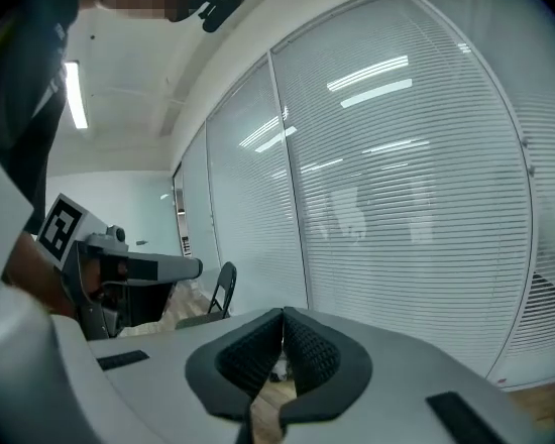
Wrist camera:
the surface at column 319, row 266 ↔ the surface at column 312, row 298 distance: 22 centimetres.
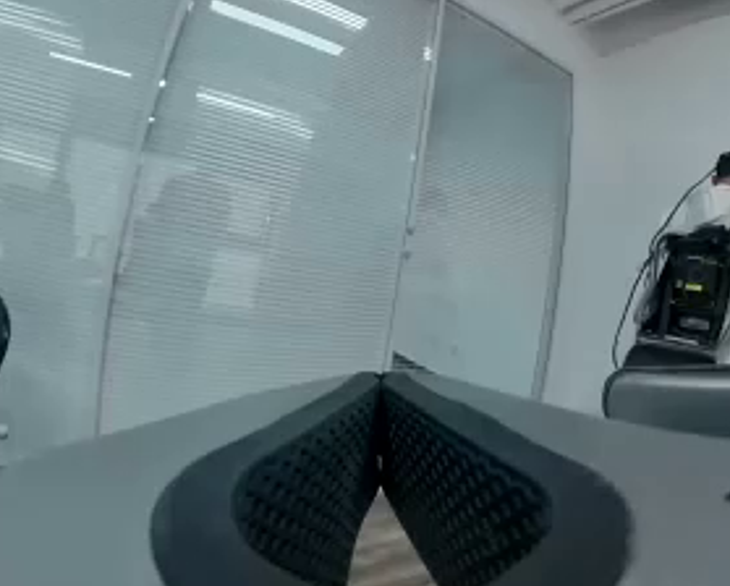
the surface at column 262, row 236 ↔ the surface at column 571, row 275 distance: 190 centimetres.
